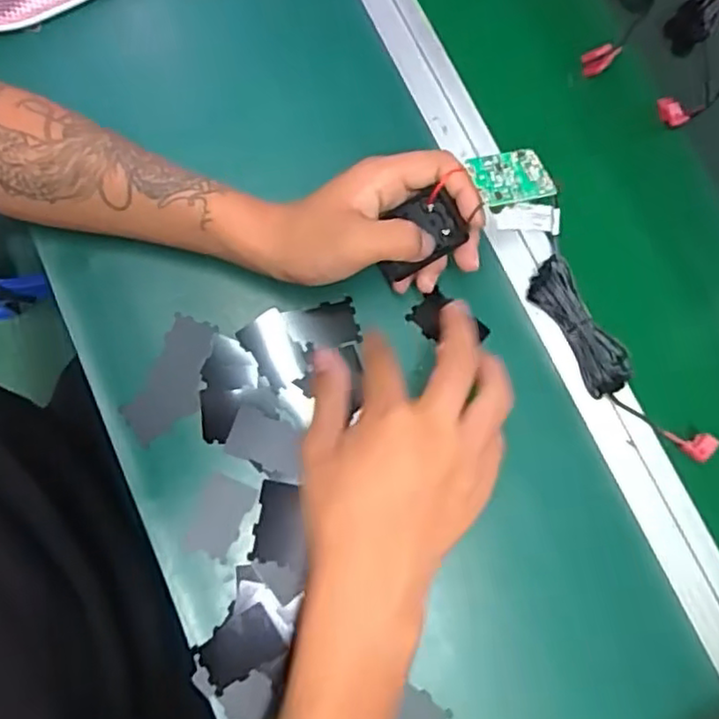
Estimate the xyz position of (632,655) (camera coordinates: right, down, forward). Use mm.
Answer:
(181, 194, 481)

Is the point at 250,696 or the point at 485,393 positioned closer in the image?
the point at 485,393

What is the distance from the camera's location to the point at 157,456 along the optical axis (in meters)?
0.45

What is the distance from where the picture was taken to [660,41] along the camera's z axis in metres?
0.54

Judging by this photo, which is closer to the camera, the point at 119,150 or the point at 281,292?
the point at 119,150

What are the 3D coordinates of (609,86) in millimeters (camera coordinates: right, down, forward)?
(221, -246, 584)

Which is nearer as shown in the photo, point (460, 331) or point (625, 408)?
point (460, 331)

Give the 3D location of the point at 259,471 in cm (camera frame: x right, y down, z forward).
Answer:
(-6.9, 7.2, 45.8)

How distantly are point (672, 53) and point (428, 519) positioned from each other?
439 mm

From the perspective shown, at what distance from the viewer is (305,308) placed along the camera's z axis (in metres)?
0.47

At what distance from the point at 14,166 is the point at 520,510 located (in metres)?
0.44

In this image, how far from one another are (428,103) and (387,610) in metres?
0.36

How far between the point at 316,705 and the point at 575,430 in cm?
30.9

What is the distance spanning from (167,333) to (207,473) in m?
0.10

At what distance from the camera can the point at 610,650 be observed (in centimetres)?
48.6

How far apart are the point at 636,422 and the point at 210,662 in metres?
0.33

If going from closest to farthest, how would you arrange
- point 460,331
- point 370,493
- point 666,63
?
point 370,493, point 460,331, point 666,63

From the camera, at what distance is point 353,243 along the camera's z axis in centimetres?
38.4

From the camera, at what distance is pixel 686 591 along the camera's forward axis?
476 mm

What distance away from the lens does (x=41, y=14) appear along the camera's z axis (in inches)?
18.57

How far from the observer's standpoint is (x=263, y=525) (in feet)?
1.50

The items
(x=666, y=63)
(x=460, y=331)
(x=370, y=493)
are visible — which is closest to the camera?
(x=370, y=493)

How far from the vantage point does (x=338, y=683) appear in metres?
0.35
